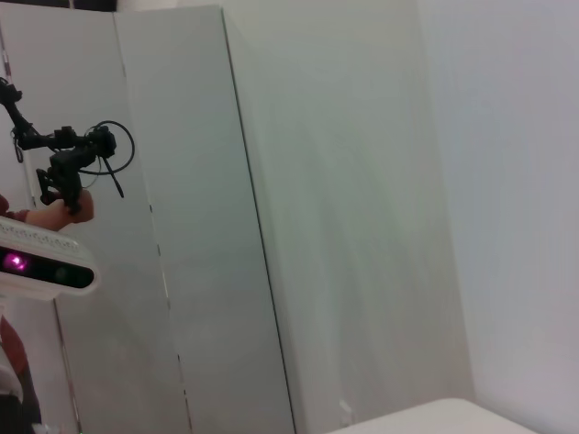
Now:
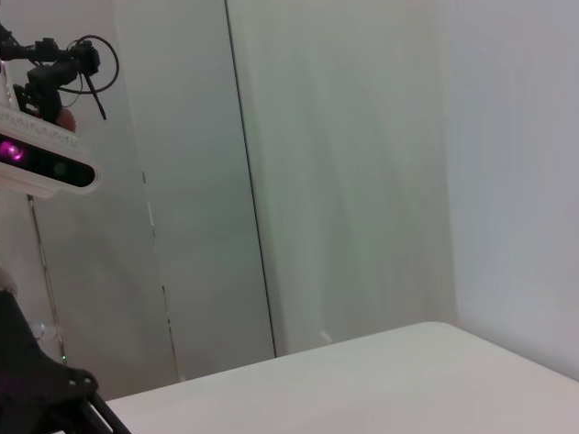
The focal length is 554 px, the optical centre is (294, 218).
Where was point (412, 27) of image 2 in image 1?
[410, 105]
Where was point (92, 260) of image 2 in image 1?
[108, 333]
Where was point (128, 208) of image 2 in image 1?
[144, 280]
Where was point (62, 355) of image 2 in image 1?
[80, 431]
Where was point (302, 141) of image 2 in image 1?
[311, 210]
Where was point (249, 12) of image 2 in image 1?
[256, 89]
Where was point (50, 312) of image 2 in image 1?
[67, 388]
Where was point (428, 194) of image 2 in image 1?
[436, 261]
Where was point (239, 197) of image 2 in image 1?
[251, 264]
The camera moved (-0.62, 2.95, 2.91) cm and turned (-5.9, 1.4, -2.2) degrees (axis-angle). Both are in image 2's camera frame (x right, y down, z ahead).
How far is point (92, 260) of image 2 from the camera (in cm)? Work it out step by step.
Same point in image 1: (108, 333)
Lens distortion: small
Without the rotation = (108, 333) rotated by (5.9, -1.4, 2.2) degrees = (93, 268)
Parallax in y = 268 - 260 = 8 px, too small to triangulate
Estimated depth: about 190.0 cm
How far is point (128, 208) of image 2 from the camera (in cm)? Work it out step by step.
Same point in image 1: (144, 280)
Lens distortion: small
Without the rotation = (144, 280) rotated by (5.9, -1.4, 2.2) degrees = (129, 217)
Parallax in y = 217 - 208 = 9 px, too small to triangulate
Estimated depth: about 190.6 cm
